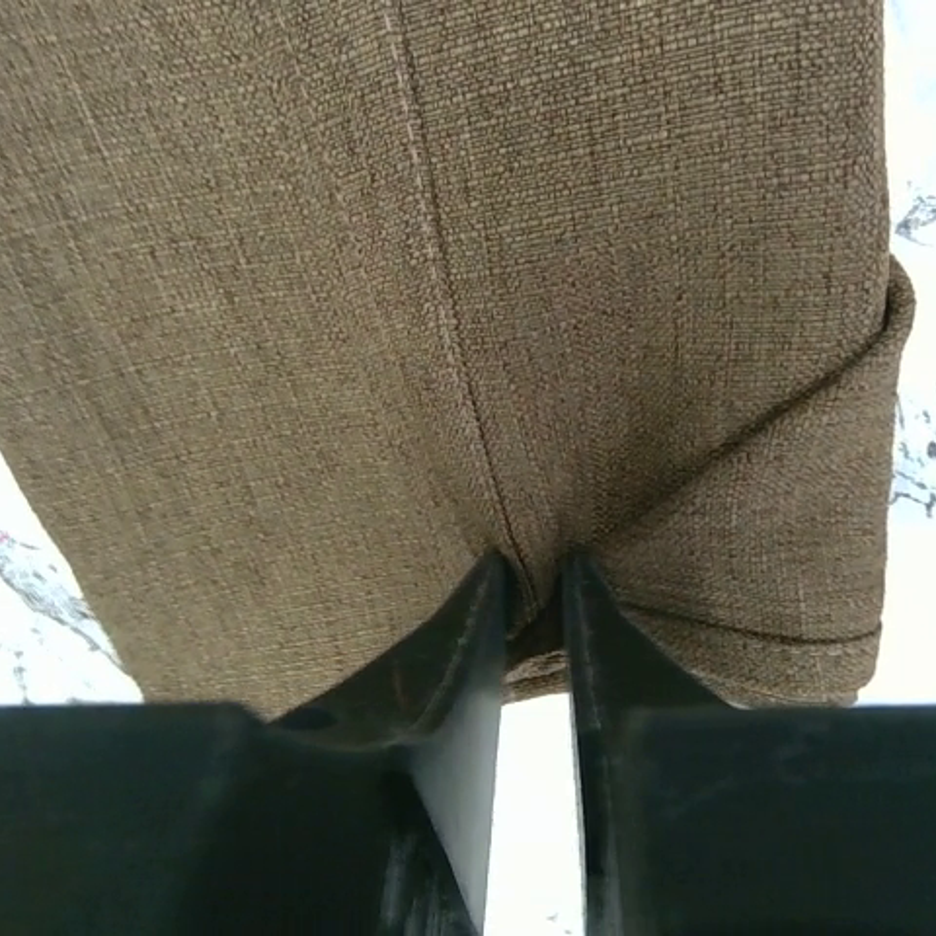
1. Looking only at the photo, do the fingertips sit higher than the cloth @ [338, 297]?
No
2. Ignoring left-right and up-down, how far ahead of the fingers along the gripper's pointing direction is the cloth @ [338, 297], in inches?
Approx. 0.7 in
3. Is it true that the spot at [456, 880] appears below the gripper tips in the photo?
Yes
